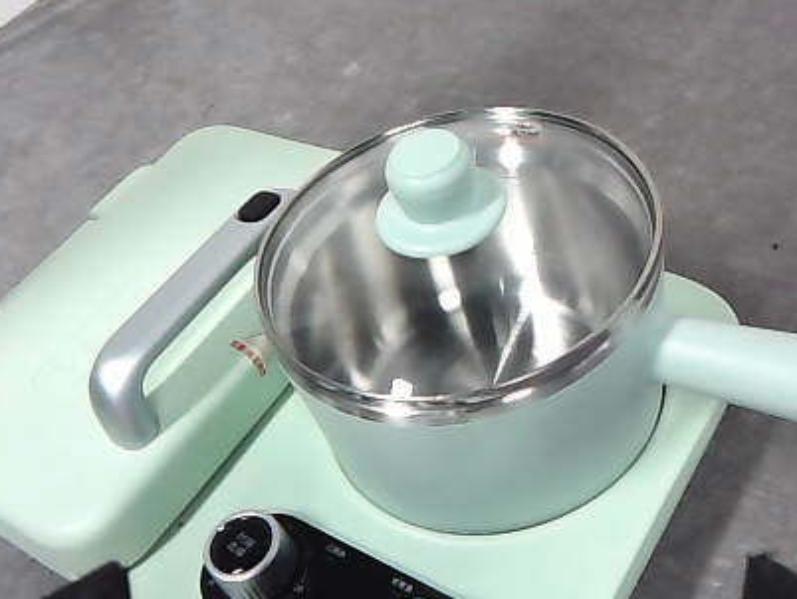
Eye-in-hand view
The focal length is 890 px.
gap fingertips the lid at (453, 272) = 209 mm
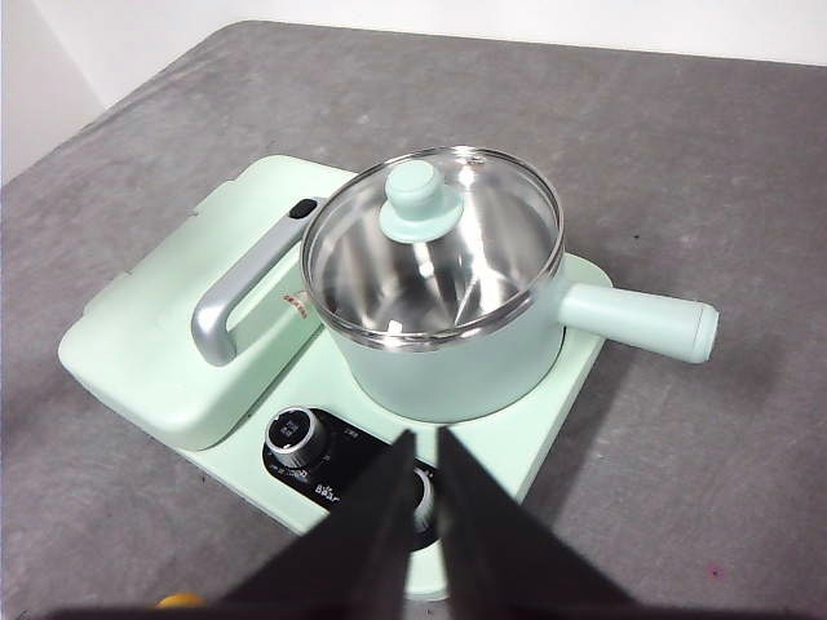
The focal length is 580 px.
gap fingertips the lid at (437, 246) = 208 mm
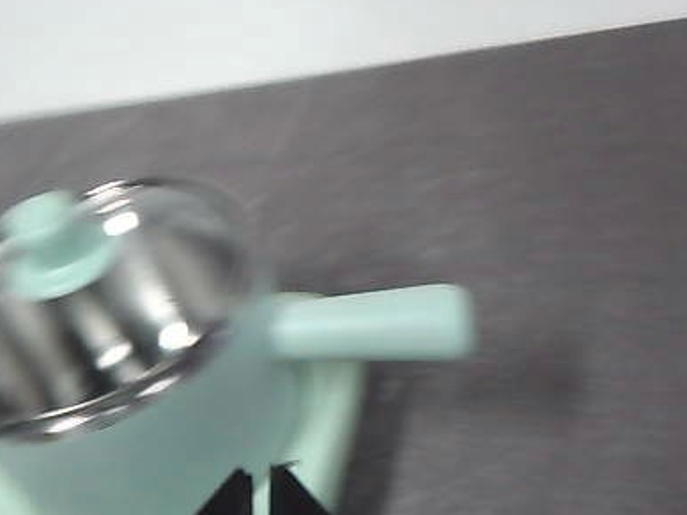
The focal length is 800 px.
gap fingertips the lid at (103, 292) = 220 mm
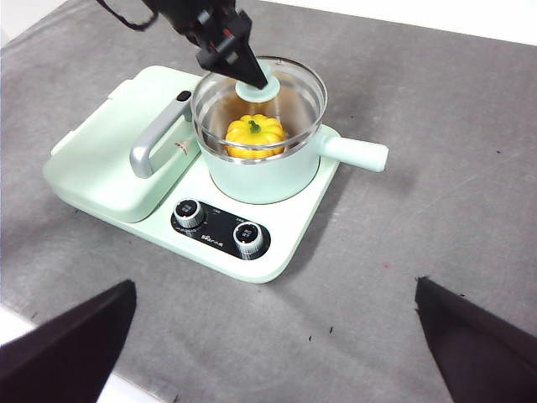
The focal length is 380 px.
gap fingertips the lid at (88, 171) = 444 mm
